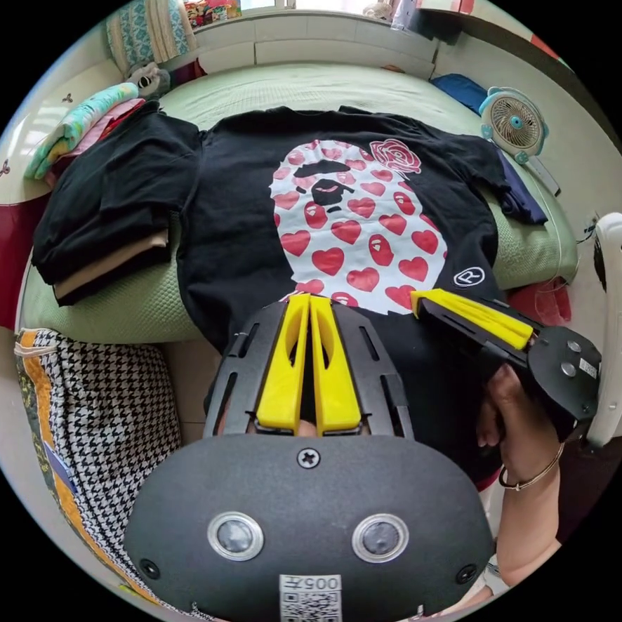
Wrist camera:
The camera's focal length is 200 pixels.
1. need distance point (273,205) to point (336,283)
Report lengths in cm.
19.6 cm
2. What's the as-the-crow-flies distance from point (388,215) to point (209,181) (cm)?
38.6 cm
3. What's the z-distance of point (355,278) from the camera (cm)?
32.0 cm
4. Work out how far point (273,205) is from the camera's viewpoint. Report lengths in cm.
34.3 cm
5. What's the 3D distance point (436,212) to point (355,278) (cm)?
24.7 cm
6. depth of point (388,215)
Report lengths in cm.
33.4 cm
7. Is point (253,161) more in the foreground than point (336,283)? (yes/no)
no
